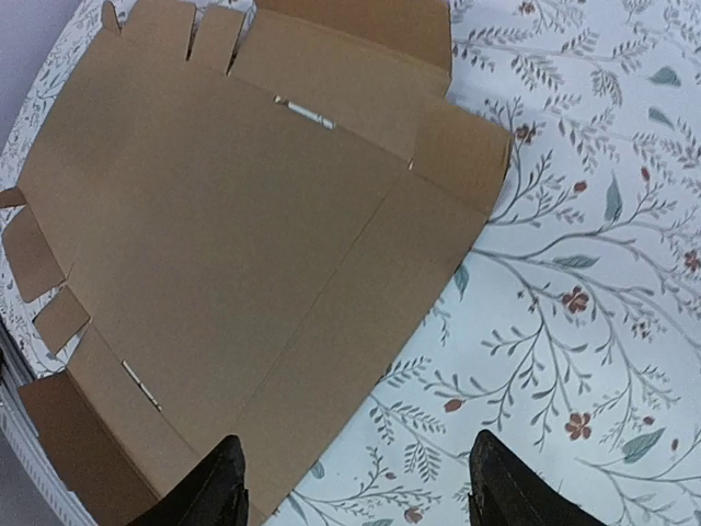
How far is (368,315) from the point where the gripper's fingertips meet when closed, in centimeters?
13.0

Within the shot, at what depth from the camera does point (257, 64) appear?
0.890 feet

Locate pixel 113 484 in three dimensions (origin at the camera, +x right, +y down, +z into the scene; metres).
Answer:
(-0.195, 0.183, 0.224)

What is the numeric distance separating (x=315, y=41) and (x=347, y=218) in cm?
13.8

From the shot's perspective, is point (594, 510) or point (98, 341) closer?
point (594, 510)

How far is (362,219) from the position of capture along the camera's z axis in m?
0.230

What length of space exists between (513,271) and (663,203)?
0.377 ft

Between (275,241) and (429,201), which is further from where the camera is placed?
(275,241)

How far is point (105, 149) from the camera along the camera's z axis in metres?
0.320

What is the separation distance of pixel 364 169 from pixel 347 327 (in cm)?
10.0

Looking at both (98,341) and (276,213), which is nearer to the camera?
(276,213)

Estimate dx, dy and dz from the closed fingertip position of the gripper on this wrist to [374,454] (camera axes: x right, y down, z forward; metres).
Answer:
(0.012, 0.067, 0.117)

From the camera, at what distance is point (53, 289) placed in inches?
12.62

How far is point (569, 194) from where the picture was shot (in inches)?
7.76

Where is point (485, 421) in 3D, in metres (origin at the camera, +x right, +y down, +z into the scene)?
(0.078, 0.093, 0.195)

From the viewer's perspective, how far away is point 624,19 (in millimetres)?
193

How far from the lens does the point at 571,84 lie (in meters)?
0.203

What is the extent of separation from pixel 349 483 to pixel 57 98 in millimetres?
590

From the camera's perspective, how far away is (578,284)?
19.0cm

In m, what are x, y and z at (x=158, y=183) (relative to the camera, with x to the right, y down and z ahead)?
(-0.166, -0.066, 0.286)

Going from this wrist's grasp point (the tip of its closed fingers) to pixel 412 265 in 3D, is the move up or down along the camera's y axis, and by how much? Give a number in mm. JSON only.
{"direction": "up", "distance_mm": 50}

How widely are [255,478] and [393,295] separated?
0.162 meters

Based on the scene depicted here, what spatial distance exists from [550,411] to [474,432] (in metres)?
0.047

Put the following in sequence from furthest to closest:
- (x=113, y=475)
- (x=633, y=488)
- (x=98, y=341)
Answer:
(x=98, y=341)
(x=113, y=475)
(x=633, y=488)

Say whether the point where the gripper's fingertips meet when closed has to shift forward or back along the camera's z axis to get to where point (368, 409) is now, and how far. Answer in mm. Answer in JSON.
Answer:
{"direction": "forward", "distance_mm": 122}

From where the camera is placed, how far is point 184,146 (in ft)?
0.929

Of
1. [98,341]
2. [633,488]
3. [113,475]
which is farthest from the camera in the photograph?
[98,341]
